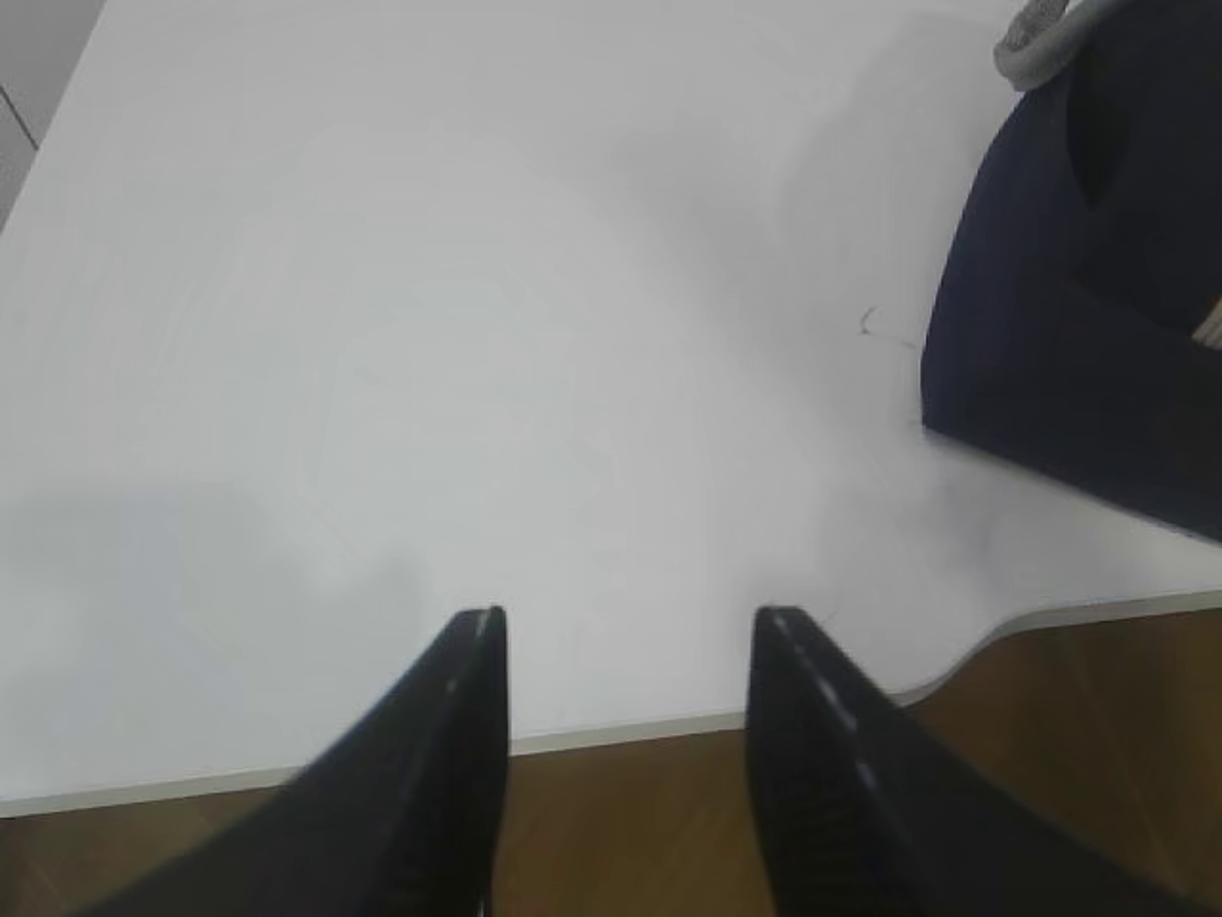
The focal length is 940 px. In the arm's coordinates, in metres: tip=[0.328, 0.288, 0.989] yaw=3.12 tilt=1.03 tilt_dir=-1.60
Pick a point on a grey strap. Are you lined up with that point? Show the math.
Grey strap: at (1041, 42)
Spot straight below the gripper: below the image
Error right in the image ≈ 0.162 m
Error up in the image ≈ 0.292 m
Image right, in the arm's axes = (cos(yaw), sin(yaw)) = (cos(3.12), sin(3.12)) = (-1.000, 0.022)
Image up, in the arm's axes = (-sin(yaw), cos(yaw)) = (-0.022, -1.000)
Move = error right · image right + error up · image up = 0.162 · (-1.000, 0.022) + 0.292 · (-0.022, -1.000) = (-0.168, -0.288) m
New position = tip + move = (0.328, 0.288) + (-0.168, -0.288) = (0.160, 0.000) m
Length of the move = √((-0.168)² + (-0.288)²) = 0.333 m
Lined up (within 0.02 m)? 0.333 ≥ 0.02, so no
